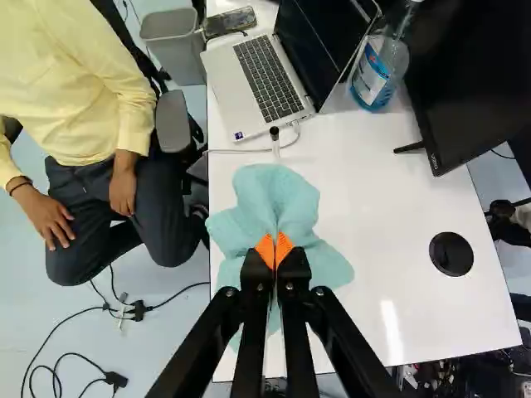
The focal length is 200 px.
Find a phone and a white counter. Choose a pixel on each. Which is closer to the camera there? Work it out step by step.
Phone: at (231, 21), depth ~ 58.3 cm
White counter: at (381, 306), depth ~ 39.0 cm
Depths: 39.0 < 58.3
Answer: white counter
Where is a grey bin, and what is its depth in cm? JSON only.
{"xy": [174, 50], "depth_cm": 122.1}
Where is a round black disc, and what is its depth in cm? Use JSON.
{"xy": [451, 253], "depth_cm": 40.3}
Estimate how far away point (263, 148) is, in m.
0.483
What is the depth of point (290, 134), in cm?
49.0
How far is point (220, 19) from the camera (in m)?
0.588
